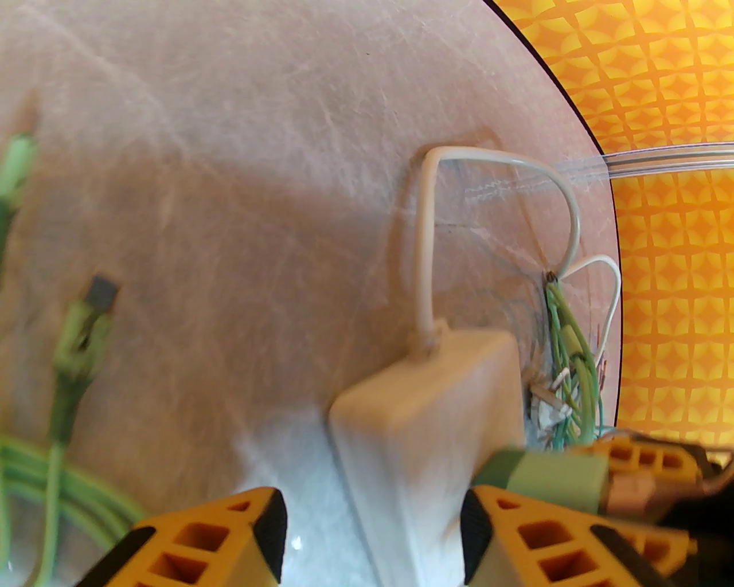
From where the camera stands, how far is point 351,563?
12.6 centimetres

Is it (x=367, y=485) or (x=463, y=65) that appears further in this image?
(x=463, y=65)

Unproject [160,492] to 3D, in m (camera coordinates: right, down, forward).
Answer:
(-0.054, 0.049, 0.082)

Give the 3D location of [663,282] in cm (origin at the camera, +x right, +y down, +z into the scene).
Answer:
(50.6, -4.1, 49.1)

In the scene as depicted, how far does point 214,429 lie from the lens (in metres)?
0.095

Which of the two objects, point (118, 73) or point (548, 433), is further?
point (548, 433)

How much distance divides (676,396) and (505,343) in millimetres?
587

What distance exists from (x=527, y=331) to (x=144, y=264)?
21.5 cm

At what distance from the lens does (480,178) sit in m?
0.192

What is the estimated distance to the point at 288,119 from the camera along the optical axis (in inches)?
4.41

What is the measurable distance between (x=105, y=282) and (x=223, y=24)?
91 millimetres

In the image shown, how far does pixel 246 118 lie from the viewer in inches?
4.00

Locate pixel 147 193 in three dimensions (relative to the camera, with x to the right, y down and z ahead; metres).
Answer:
(-0.055, -0.029, 0.083)

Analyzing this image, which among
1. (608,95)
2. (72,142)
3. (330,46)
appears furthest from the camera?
(608,95)

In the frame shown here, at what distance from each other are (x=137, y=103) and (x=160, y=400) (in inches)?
3.13

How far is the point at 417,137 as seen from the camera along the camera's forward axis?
0.156 meters

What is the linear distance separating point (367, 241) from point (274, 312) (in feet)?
0.145

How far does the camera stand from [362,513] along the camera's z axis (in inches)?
4.76

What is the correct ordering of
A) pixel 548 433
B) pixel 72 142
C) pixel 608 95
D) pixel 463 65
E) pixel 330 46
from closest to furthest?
1. pixel 72 142
2. pixel 330 46
3. pixel 463 65
4. pixel 548 433
5. pixel 608 95

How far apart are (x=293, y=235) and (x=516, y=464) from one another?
0.346 ft

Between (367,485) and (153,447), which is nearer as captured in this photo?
(153,447)

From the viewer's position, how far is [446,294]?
0.544 feet

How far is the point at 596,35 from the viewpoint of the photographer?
0.268 m
